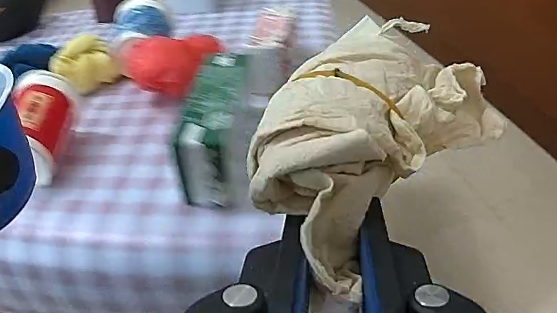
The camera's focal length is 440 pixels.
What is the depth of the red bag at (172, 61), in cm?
40.3
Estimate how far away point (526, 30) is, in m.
1.056
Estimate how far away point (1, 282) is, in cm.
24.1
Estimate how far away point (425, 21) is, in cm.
154.4
